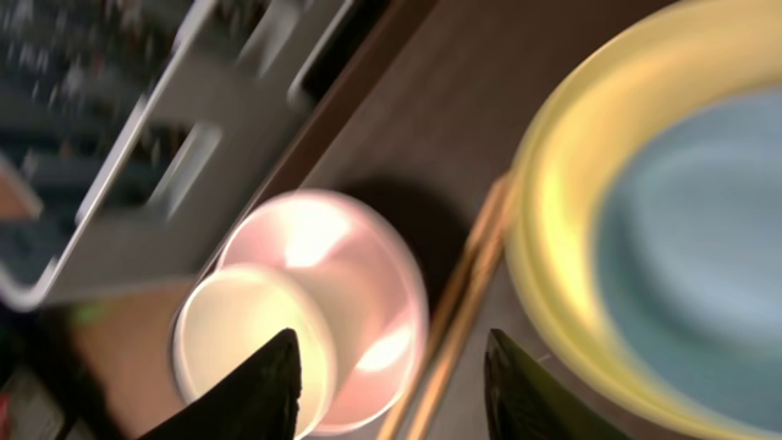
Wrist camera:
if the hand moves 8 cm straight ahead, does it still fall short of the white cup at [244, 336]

no

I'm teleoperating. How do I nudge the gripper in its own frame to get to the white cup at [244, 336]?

left: 6.2 cm, down: 4.6 cm and forward: 6.1 cm

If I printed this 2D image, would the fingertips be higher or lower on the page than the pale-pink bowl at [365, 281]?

lower

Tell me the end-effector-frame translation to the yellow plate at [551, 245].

right: 8.4 cm, down: 2.6 cm and forward: 10.8 cm

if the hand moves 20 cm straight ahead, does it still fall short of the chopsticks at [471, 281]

no

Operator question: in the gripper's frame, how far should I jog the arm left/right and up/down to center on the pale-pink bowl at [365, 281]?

left: 1.1 cm and down: 3.5 cm

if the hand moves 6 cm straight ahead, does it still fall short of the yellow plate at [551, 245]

yes

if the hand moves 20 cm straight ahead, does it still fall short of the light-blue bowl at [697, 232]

no

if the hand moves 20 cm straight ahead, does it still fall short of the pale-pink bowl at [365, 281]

no

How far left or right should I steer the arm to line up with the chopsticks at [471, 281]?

right: 4.5 cm

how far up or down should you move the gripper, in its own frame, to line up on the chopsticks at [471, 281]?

down: 5.1 cm

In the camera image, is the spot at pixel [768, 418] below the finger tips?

yes

